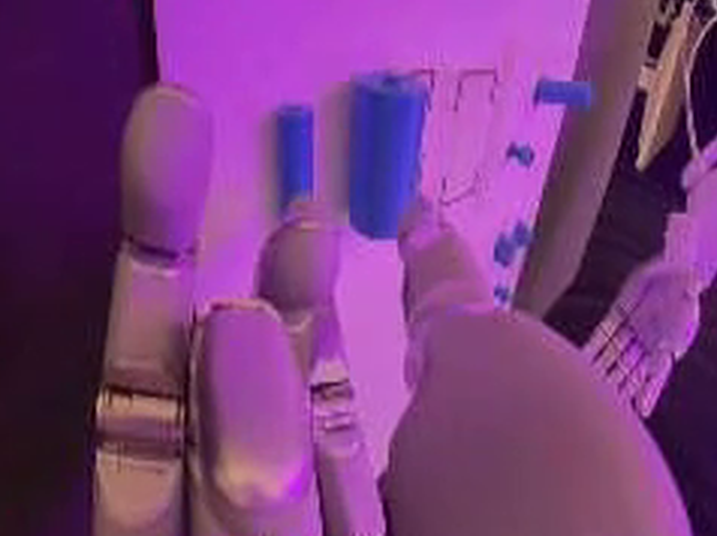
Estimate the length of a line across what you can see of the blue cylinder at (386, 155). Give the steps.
Actual size: about 3.1 cm
Edges: (351, 152), (420, 158)
Size in the image = sqrt((420 - 351)^2 + (158 - 152)^2) = 69 px
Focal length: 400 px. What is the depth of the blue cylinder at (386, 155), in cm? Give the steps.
Depth = focal length * actual size / size in the image = 400 * 3.1 / 69 = 18.0 cm
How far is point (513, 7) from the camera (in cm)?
23.7
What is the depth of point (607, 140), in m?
0.57
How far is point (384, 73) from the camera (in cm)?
18.1
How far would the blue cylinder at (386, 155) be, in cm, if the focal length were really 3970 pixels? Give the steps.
Depth = focal length * actual size / size in the image = 3970 * 3.1 / 69 = 178.4 cm
